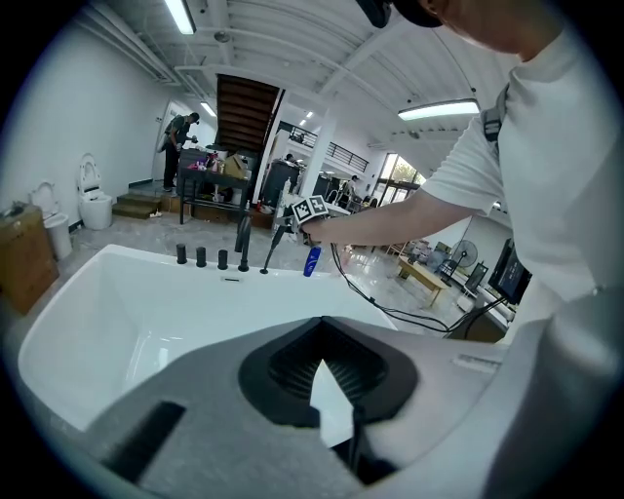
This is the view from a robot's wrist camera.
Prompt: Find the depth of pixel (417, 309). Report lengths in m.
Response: It's about 1.968 metres away.

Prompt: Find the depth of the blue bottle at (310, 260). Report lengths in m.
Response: It's about 0.786 metres away.

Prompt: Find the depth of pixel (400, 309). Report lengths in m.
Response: It's about 1.847 metres away.

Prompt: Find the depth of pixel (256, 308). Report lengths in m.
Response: It's about 0.539 metres away.

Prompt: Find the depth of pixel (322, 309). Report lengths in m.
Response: It's about 0.652 metres away.

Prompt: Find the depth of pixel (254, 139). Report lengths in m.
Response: It's about 3.357 metres away.

